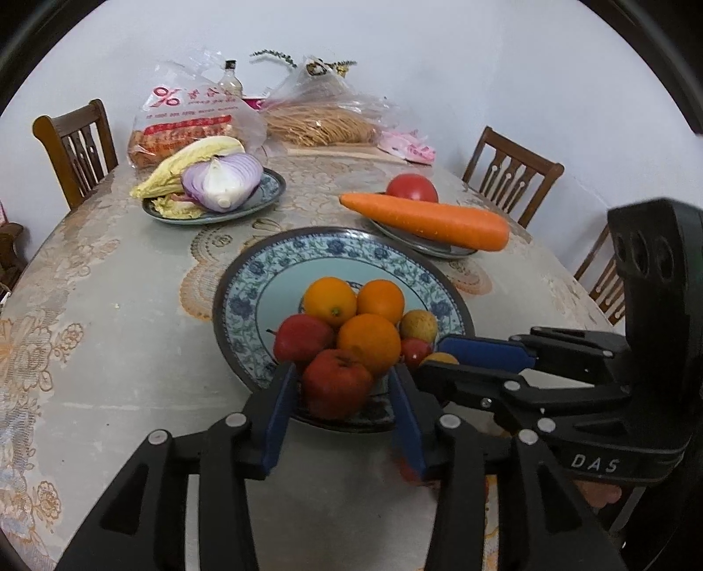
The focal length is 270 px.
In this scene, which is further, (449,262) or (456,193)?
(456,193)

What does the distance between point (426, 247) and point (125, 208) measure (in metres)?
0.373

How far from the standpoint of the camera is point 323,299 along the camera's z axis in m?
0.148

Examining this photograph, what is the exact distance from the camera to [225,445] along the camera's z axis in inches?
2.50

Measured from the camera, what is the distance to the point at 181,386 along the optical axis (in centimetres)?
12.8

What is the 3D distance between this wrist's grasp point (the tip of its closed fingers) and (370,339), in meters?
0.021

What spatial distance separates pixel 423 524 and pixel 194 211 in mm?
316

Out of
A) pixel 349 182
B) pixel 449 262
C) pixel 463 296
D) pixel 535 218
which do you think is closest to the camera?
pixel 463 296

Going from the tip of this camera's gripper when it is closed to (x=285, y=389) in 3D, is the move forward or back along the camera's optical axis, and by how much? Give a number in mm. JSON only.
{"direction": "back", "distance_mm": 34}

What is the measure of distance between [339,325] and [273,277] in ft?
0.246

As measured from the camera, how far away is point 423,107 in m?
0.989

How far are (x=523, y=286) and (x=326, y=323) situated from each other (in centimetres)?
26.7

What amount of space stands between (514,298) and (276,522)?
292 millimetres

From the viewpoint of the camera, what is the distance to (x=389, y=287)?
0.166 metres

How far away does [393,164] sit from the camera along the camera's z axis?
0.537 meters

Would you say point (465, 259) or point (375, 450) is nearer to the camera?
point (375, 450)

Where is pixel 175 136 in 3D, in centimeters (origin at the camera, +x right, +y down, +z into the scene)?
(-28.0, -27.8, 32.9)

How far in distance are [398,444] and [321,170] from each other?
41.6 centimetres

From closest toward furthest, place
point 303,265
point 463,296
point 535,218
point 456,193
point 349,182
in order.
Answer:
1. point 303,265
2. point 463,296
3. point 349,182
4. point 456,193
5. point 535,218

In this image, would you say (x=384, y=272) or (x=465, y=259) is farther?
(x=465, y=259)

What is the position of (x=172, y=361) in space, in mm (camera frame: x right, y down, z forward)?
(-102, 37, 138)

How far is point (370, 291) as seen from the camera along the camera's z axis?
0.532ft

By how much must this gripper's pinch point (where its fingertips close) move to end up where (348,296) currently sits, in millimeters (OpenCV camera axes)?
(5, -37, 22)

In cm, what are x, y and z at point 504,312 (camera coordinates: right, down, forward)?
(16.1, 1.2, 22.9)

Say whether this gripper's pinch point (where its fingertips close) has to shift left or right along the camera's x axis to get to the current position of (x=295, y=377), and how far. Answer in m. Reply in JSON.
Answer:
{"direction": "left", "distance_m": 0.019}

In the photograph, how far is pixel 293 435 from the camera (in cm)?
12.4

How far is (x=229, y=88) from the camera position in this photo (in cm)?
50.8
